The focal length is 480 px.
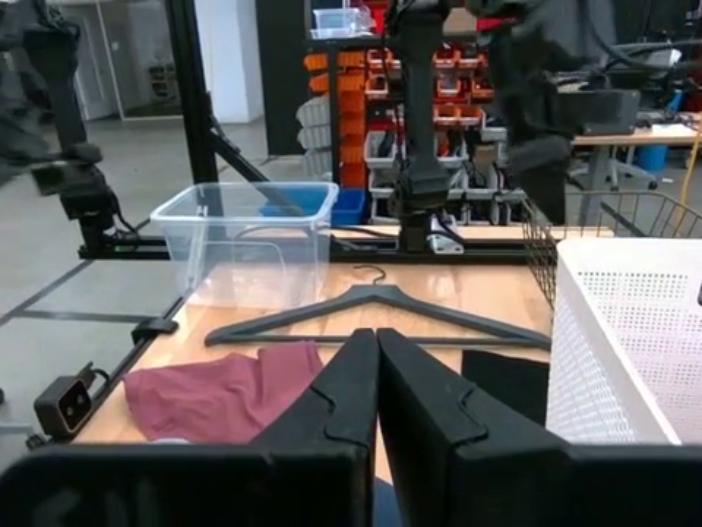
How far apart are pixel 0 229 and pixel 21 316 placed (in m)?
1.822

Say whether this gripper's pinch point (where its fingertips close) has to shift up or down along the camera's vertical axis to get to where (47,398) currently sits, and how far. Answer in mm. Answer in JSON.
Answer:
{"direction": "down", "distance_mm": 118}

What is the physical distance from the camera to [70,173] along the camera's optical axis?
834mm

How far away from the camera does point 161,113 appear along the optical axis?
5763 millimetres

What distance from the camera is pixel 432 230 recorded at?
868mm

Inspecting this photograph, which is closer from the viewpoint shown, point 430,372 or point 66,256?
point 430,372

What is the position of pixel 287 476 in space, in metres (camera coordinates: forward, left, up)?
(0.034, 0.005, -0.015)

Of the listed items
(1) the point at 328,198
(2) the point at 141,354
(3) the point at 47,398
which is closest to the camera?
(3) the point at 47,398

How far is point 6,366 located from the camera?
205.8 centimetres

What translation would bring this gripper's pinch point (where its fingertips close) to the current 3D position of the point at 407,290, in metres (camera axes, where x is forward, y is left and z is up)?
(0.650, -0.084, -0.024)

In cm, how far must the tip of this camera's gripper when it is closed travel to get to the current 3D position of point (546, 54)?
42.0

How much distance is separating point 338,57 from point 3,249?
2.819 metres

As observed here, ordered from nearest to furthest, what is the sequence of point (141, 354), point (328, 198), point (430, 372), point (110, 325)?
point (430, 372) → point (141, 354) → point (328, 198) → point (110, 325)

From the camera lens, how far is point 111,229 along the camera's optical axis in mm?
925

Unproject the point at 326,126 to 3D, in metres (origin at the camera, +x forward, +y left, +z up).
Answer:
(2.994, 0.156, 0.866)

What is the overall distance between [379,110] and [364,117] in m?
0.117

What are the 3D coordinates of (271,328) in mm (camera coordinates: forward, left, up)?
(661, 113, -92)

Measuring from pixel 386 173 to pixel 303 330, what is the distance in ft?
6.656

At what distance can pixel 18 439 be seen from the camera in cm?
164.6

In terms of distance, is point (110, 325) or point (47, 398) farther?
point (110, 325)

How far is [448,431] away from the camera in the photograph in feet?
0.200

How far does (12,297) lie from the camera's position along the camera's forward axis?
8.784 feet

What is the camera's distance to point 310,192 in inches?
31.46

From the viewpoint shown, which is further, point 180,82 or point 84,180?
point 84,180

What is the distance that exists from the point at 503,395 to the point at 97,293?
2756 millimetres

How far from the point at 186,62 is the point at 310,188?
0.915ft

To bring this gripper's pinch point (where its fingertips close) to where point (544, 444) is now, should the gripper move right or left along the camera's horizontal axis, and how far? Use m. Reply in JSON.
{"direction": "right", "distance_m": 0.018}
